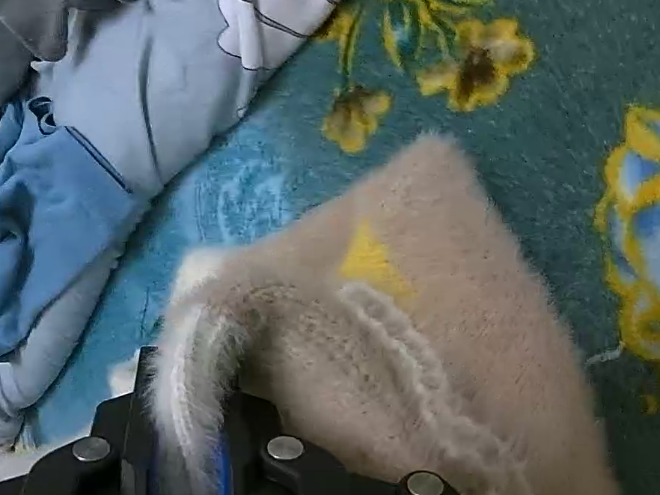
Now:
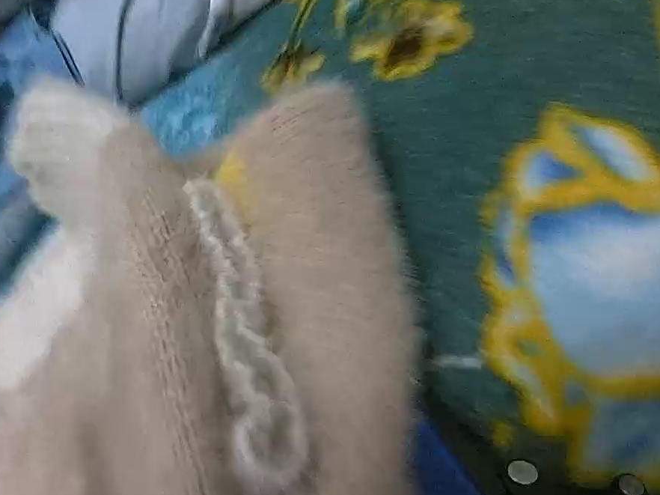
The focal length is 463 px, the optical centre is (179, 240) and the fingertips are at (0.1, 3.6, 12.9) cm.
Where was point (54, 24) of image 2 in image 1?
[59, 116]
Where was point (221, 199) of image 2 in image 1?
[378, 296]
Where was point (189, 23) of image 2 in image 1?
[222, 86]
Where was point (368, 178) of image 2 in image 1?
[499, 227]
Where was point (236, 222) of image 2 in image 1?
[403, 316]
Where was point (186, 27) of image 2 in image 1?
[219, 91]
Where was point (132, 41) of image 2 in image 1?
[160, 117]
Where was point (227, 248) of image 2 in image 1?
[408, 346]
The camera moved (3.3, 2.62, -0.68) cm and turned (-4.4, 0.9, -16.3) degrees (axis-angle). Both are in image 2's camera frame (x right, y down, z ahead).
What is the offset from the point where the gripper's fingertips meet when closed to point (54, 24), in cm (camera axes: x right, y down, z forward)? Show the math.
In image 1: (59, 116)
Lens distortion: too large to triangulate
Depth by eye ≈ 29.2 cm
Right of the camera ≈ -8.9 cm
Down from the camera ≈ -15.2 cm
From the fingertips = (right, down, depth) − fingertips = (-8.9, -15.2, 29.2) − (0.1, 3.6, 12.9) = (-9.0, -18.8, 16.3) cm
Between the fingers? no
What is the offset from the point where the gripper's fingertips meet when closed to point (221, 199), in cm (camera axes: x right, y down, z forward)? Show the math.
In image 1: (378, 296)
Lens distortion: too large to triangulate
Depth by eye ≈ 12.1 cm
Right of the camera = (x − centre x) × depth ÷ focal length = (221 − 179) × 12.1 ÷ 463 = 1.1 cm
Down from the camera = (y − centre y) × depth ÷ focal length = (199 − 240) × 12.1 ÷ 463 = -1.1 cm
From the fingertips = (right, down, depth) − fingertips = (1.1, -1.1, 12.1) − (0.1, 3.6, 12.9) = (1.0, -4.7, -0.8) cm
Between the fingers? no
